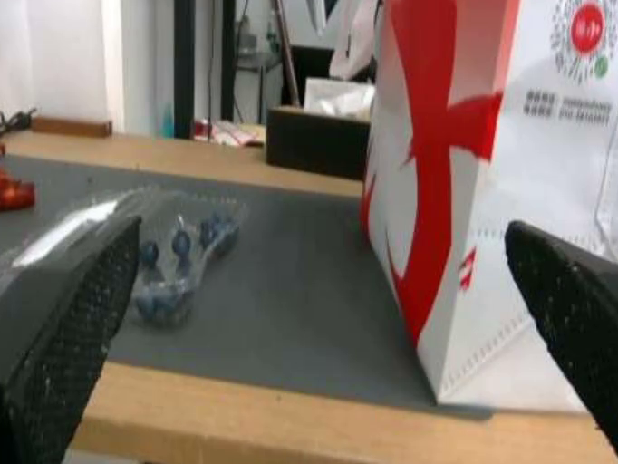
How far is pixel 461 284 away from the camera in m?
0.285

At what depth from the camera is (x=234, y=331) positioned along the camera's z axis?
0.363m

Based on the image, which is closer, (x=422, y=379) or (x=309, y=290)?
(x=422, y=379)

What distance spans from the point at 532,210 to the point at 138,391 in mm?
270

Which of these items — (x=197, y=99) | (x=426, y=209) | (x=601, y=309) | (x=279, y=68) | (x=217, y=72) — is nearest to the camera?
(x=601, y=309)

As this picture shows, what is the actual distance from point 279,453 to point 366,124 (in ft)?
1.759

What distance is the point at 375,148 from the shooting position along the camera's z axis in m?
0.449

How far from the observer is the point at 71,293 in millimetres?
82

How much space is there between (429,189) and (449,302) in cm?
6.6

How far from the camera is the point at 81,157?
0.729m

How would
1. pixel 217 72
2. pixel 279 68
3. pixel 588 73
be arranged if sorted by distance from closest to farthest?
pixel 588 73, pixel 217 72, pixel 279 68

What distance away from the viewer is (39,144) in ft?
2.527

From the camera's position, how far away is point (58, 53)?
0.824 metres

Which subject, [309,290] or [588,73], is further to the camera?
[309,290]

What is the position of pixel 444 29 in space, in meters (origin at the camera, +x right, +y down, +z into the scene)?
(0.090, -0.102, 0.296)

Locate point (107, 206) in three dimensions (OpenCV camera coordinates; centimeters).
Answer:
(-22.1, -2.1, 46.9)

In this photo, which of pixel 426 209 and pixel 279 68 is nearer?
pixel 426 209

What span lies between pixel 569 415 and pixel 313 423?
7.13 inches

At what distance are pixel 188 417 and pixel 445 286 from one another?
180 millimetres

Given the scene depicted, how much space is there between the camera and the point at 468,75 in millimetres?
276

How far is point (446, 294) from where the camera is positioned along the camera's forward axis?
0.301 meters

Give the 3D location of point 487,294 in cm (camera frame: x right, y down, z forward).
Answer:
(11.3, 3.0, 28.9)

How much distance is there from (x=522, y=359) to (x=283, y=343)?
0.562 feet
